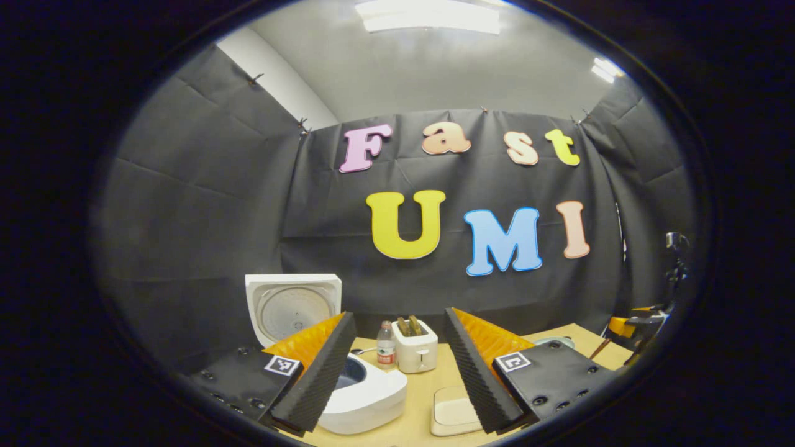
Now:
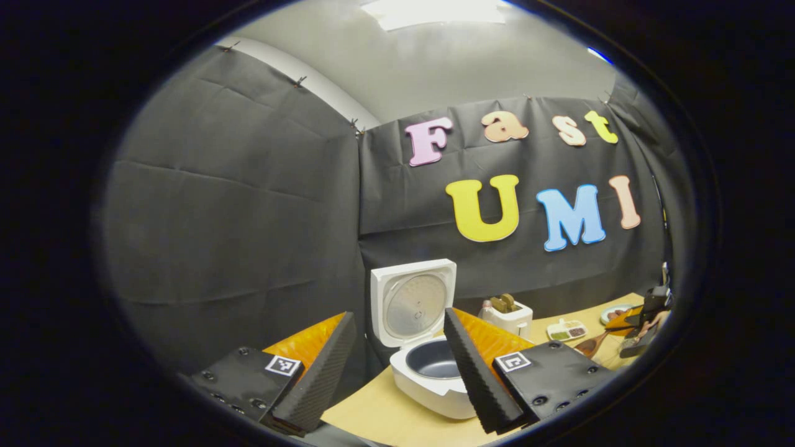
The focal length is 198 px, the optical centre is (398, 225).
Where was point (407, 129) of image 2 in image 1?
[347, 134]
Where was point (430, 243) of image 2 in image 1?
[344, 253]
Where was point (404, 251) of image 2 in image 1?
[319, 258]
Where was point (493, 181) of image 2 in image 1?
[417, 196]
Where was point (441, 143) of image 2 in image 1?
[375, 151]
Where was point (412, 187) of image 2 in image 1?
[336, 194]
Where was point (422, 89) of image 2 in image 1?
[388, 95]
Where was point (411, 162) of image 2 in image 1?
[341, 169]
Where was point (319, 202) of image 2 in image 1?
[243, 201]
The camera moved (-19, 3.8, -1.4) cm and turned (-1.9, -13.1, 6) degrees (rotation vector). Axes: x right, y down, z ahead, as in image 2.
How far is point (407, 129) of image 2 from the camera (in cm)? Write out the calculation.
In image 1: (347, 134)
Lens distortion: too large to triangulate
Depth: about 115.9 cm
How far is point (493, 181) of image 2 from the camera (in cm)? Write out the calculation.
In image 1: (417, 196)
Lens distortion: too large to triangulate
Depth: about 85.7 cm
